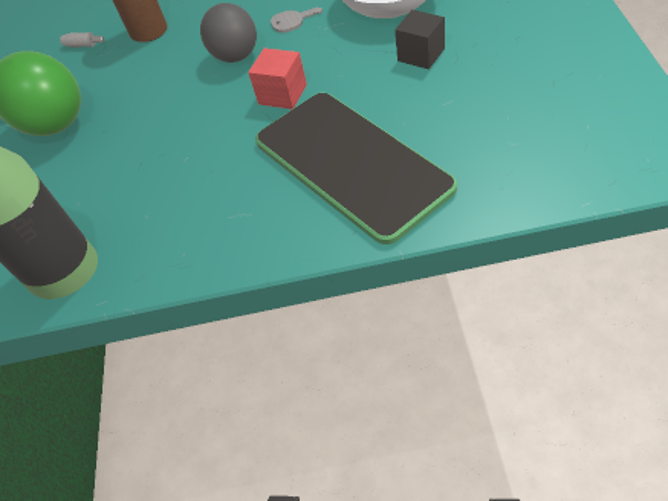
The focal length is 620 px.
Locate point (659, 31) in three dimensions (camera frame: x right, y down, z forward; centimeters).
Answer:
(92.9, -62.4, 173.9)

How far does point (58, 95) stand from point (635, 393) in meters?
1.071

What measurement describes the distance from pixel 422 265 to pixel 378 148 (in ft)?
0.313

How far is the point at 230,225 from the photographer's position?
432mm

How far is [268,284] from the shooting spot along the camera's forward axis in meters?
0.398

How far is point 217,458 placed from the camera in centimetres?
117.6

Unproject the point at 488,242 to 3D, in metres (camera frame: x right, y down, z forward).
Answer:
(0.100, -0.005, 0.392)

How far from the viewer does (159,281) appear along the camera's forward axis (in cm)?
41.1

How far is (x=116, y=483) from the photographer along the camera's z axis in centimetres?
117.9

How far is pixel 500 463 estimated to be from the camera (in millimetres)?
1081

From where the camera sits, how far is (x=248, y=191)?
0.449 m

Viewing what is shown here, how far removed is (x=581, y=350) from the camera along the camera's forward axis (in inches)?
46.77
